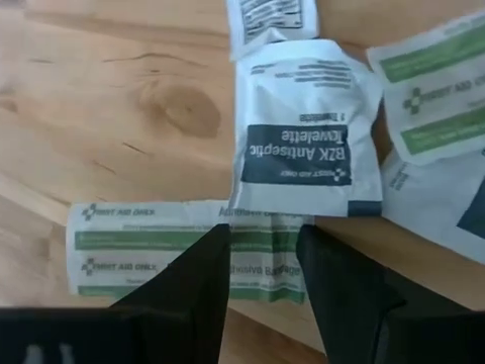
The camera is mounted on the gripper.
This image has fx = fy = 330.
In a horizontally mirrored copy of this shot, the packet @ (474, 76) sits on which side of the white sachet @ (308, 91), left or right?
=> left
If you cut the photo vertically between the packet @ (474, 76) and the white sachet @ (308, 91), would the white sachet @ (308, 91) be on the left-hand piece?
=> yes
